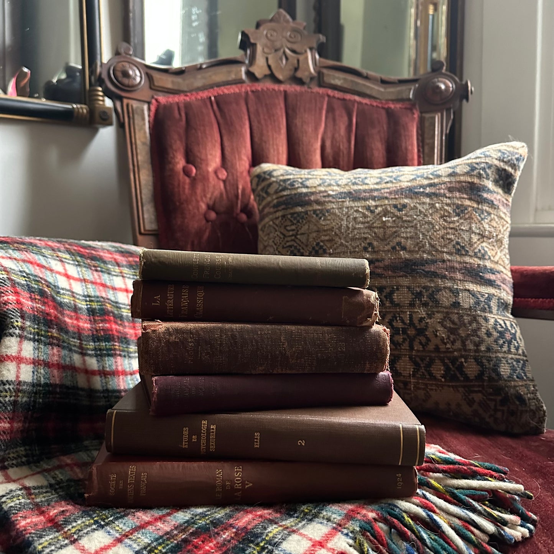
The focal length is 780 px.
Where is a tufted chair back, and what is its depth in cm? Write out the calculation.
Position in the image: (260, 126)
Opposite edges: (130, 156), (468, 84)
Apparent size = sqrt((468 - 130)**2 + (156 - 84)**2) = 346 px
Physical size ~ 47.7 cm
Distance from the camera = focal length * physical size / apparent size = 780 * 47.7 / 346 = 107.5 cm
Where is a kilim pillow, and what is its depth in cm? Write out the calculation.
Position in the image: (424, 273)
Opposite edges: (333, 169), (544, 428)
Apparent size = sqrt((544 - 333)**2 + (428 - 169)**2) = 334 px
Physical size ~ 36.3 cm
Distance from the camera = focal length * physical size / apparent size = 780 * 36.3 / 334 = 84.8 cm
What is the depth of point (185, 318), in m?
0.693
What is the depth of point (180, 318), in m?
0.693
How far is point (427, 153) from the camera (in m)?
1.100
